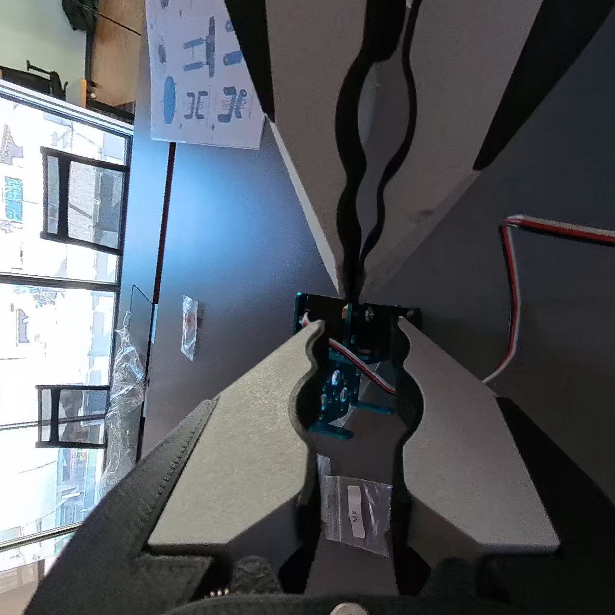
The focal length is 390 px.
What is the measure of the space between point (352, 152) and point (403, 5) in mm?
39

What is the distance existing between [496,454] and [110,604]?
70mm

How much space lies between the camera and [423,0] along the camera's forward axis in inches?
3.59

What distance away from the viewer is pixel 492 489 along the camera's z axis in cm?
6.4

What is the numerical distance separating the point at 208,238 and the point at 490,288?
30.1 cm

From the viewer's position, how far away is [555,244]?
0.461 ft

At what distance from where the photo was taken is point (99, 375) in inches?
145.03

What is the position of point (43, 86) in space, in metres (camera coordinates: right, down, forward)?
(-2.522, -2.116, 4.574)

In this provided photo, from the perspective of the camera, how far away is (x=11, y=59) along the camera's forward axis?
433.6 centimetres

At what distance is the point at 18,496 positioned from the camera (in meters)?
3.60

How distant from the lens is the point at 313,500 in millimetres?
72

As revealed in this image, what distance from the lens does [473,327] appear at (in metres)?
0.17

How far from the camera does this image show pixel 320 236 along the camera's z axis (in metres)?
0.14

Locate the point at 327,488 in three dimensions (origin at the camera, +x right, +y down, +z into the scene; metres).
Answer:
(0.014, 0.117, 0.238)

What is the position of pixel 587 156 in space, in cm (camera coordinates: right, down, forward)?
(10.2, -5.4, 13.5)
